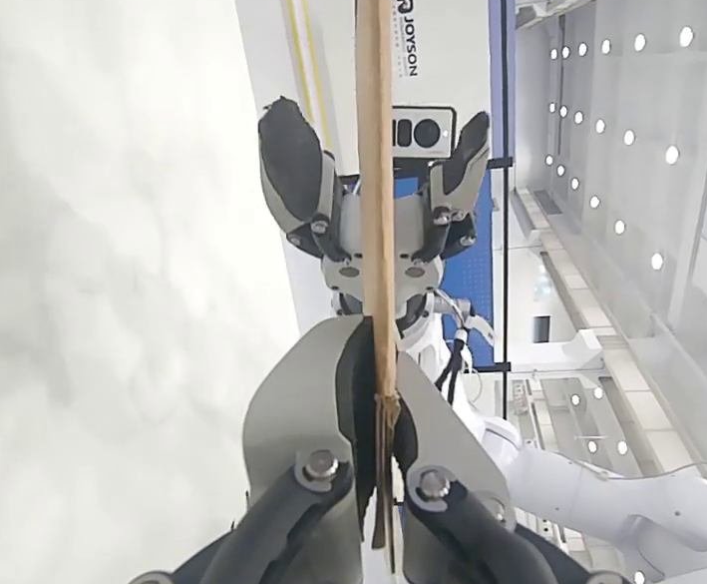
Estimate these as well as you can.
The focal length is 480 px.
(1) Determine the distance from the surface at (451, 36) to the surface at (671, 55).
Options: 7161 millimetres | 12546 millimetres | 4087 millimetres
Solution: 4087 millimetres
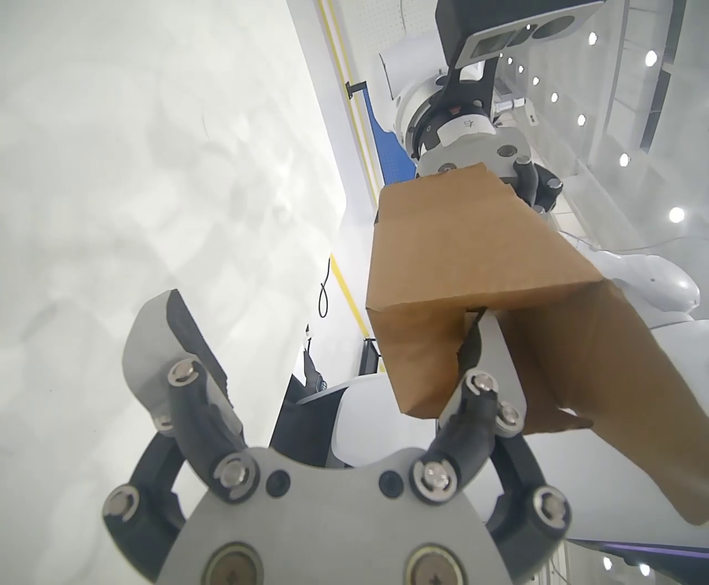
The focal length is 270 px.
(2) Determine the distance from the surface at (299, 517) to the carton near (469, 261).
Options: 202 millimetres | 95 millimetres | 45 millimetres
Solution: 95 millimetres
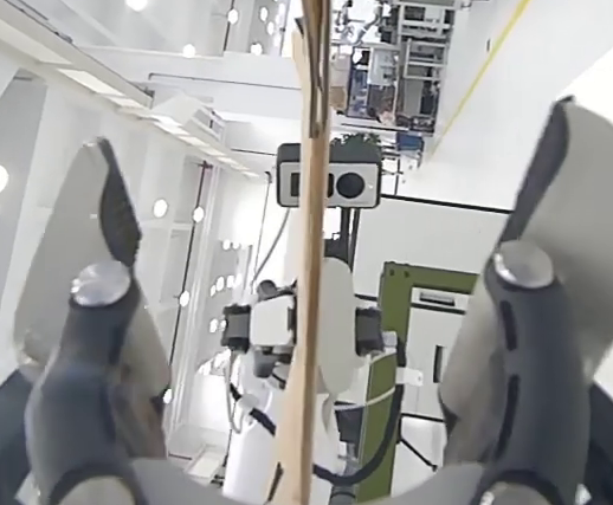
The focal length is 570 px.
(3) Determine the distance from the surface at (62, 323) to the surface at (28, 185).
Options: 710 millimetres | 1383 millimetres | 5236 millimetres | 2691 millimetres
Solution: 5236 millimetres
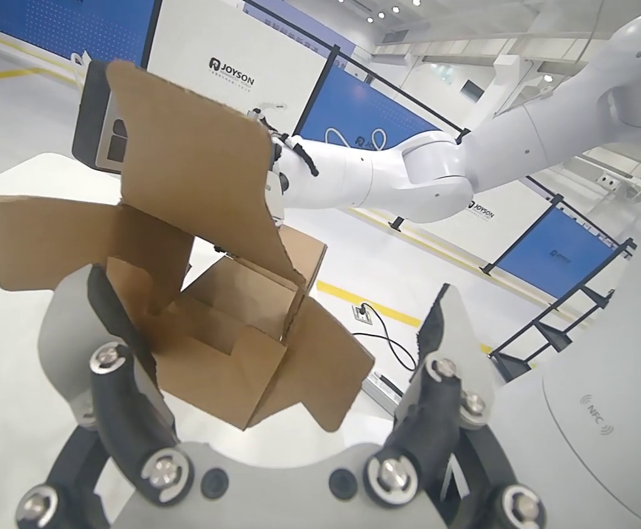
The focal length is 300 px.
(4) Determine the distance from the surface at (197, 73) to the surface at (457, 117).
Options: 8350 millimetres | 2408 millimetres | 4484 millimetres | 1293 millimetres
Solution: 4484 millimetres
